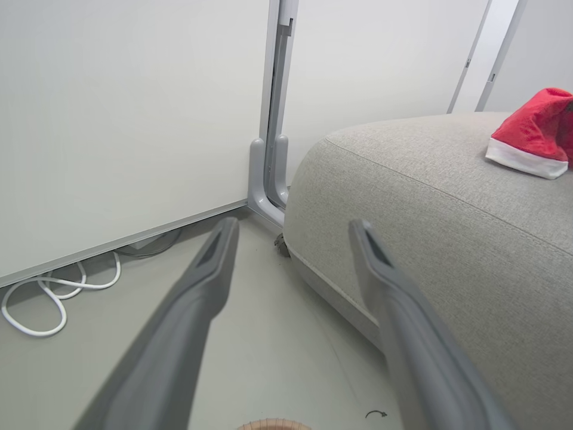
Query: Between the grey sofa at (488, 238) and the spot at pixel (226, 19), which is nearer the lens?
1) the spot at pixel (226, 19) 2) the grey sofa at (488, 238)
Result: 2)
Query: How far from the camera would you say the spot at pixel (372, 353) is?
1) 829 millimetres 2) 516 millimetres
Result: 2)
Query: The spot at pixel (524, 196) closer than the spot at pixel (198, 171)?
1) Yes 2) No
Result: 1)
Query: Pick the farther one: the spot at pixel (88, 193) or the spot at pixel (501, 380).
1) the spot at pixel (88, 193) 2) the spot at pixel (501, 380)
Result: 1)
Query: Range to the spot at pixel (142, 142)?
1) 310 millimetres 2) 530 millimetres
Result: 2)
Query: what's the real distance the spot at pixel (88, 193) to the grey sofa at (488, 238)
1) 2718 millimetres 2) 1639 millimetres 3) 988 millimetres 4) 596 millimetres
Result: 4)
